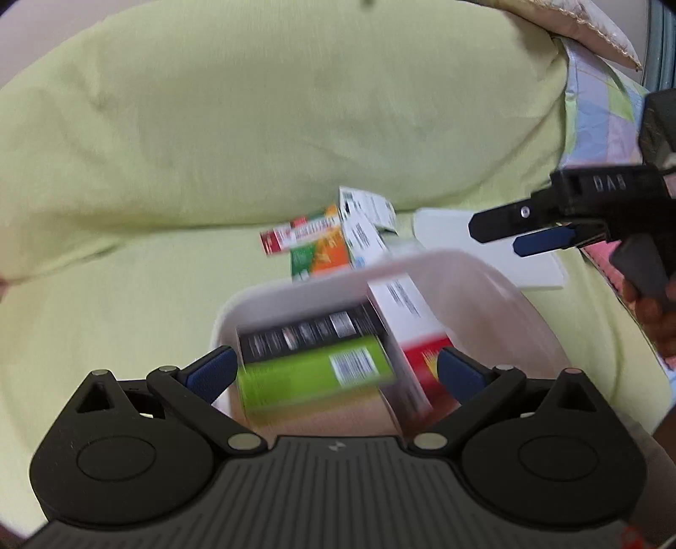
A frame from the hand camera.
I want to know how far pixel x=421, y=95 is from pixel x=233, y=310. In inches, please.
17.4
Give the depth of pixel x=233, y=310 relative to the camera. In inches, please.
10.4
what depth is pixel x=312, y=373 at
In inches, please.
9.2
